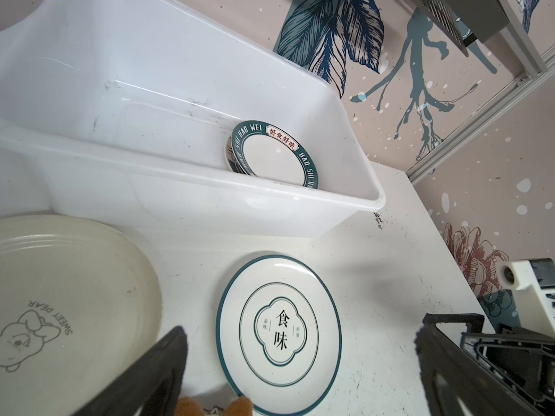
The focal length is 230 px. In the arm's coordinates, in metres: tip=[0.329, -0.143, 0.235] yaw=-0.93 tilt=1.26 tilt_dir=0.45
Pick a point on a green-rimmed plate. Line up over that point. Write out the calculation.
Green-rimmed plate: at (278, 318)
Going straight down, the gripper lands at: (190, 394)
Gap right in the picture ≈ 0.095 m
Gap up in the picture ≈ 0.084 m
Picture right, in the arm's axes = (cos(yaw), sin(yaw)) = (cos(-0.93), sin(-0.93)) = (0.598, -0.802)
Picture up, in the arm's axes = (-sin(yaw), cos(yaw)) = (0.802, 0.598)
Move = gap right × picture right + gap up × picture up = 0.095 × (0.598, -0.802) + 0.084 × (0.802, 0.598) = (0.124, -0.026) m
Goal = tip + move = (0.329, -0.143) + (0.124, -0.026) = (0.453, -0.169) m
Length of the move = √(0.124² + (-0.026)²) = 0.127 m
Lined up before the move (within 0.02 m)? 0.127 ≥ 0.02, so no
